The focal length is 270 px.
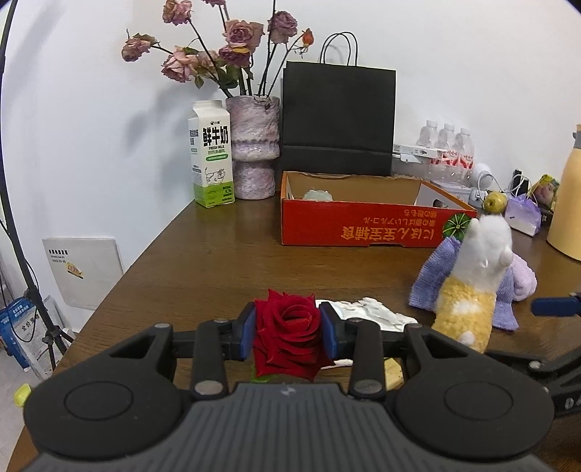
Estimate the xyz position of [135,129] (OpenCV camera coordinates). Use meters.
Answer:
(-0.445, -0.309, 0.645)

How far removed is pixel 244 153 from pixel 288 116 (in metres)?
0.128

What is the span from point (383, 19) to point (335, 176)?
1.615 feet

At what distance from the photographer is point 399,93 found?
0.625 meters

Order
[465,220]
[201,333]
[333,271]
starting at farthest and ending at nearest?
1. [465,220]
2. [333,271]
3. [201,333]

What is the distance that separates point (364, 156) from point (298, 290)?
1.328 feet

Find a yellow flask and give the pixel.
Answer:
(567, 217)

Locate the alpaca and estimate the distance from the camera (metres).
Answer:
[472, 290], 0.190 metres

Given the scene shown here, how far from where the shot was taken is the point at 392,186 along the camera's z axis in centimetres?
58.8

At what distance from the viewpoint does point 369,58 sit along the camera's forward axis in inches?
23.13

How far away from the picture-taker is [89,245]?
76.9 cm

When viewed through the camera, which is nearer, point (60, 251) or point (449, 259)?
point (449, 259)

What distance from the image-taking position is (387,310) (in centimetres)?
23.8

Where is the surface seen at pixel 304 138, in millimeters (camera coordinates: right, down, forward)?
(32, -216, 575)

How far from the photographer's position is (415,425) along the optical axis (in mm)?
42

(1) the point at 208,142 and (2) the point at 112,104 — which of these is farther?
(2) the point at 112,104

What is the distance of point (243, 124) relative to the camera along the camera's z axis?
0.542 m

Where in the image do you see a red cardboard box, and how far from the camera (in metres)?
(370,210), 0.375 metres

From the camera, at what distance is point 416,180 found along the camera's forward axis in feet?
1.901

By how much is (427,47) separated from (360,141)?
0.403 metres
